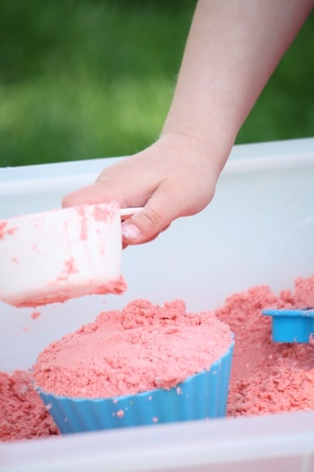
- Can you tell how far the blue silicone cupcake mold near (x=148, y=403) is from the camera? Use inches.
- 24.1 inches
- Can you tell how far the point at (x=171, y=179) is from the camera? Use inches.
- 26.6 inches
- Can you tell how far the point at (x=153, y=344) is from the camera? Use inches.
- 25.1 inches
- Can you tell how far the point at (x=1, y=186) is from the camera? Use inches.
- 32.0 inches
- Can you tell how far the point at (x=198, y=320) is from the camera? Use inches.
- 26.6 inches
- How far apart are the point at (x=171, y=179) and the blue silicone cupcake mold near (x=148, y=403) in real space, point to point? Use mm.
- 125 millimetres
